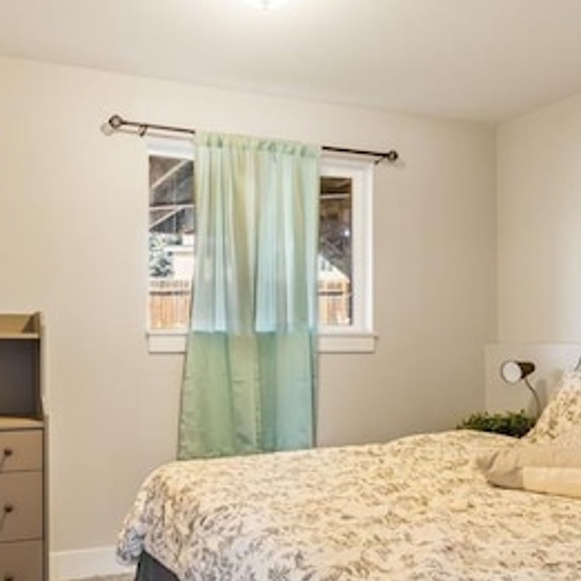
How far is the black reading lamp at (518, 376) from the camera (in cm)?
337.3
